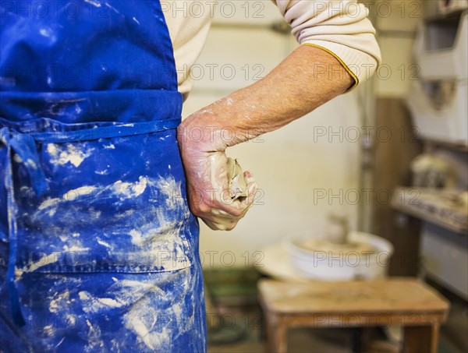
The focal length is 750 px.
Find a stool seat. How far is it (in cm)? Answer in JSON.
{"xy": [355, 308], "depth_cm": 200.9}
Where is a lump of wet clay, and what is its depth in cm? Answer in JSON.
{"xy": [236, 180], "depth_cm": 120.3}
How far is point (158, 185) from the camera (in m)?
1.152
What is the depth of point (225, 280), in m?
2.862
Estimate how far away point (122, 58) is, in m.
1.145
